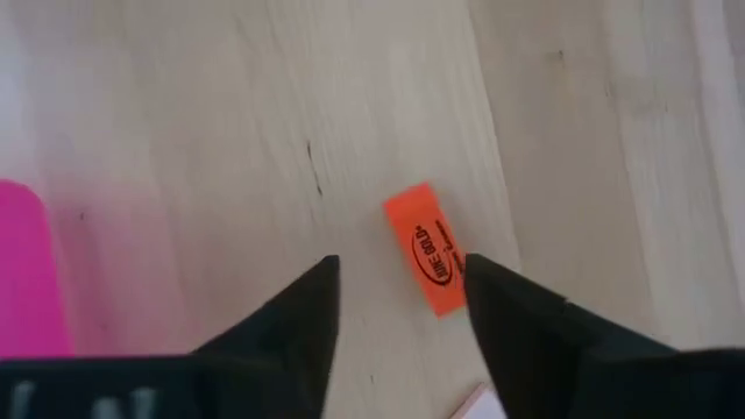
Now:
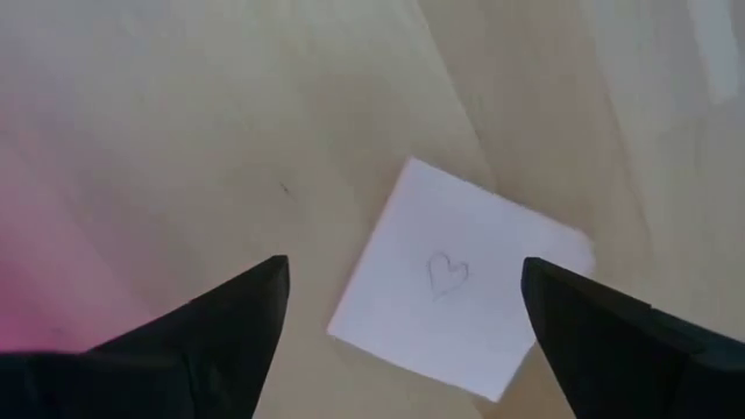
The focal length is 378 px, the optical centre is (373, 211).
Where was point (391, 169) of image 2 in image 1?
[470, 393]
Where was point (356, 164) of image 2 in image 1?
[442, 379]
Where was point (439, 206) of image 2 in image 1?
out of view
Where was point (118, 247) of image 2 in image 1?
hidden
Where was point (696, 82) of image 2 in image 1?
out of view
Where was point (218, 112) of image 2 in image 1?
[349, 303]
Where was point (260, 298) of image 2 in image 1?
on the gripper
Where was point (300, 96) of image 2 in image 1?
[417, 312]
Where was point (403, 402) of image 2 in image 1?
out of view
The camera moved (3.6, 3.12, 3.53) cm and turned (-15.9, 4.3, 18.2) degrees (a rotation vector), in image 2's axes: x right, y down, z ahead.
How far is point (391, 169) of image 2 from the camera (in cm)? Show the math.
Same point in image 1: (470, 393)
Lens distortion: small
Without the rotation = (470, 393) rotated by (15.9, -4.3, -18.2) degrees = (466, 245)
Disparity in y = 245 − 169 = 76 px
Pixels from centre = 245 − 211 = 34 px
Depth = (focal length × move down − pixels from centre × move ahead) ÷ disparity = (378 × 3.12 − 34 × 3.53) ÷ 76 = (1179.36 − 120.02) ÷ 76 = 1059.34 ÷ 76 = 13.9 cm
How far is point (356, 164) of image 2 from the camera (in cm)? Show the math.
Same point in image 1: (442, 379)
Lens distortion: small
Without the rotation = (442, 379) rotated by (15.9, -4.3, -18.2) degrees = (439, 242)
Disparity in x = 439 − 356 = 83 px
Pixels from centre = 439 − 373 = 66 px
Depth = (focal length × move right − pixels from centre × move ahead) ÷ disparity = (378 × 3.6 − 66 × 3.53) ÷ 83 = (1360.8 − 232.98) ÷ 83 = 1127.82 ÷ 83 = 13.6 cm
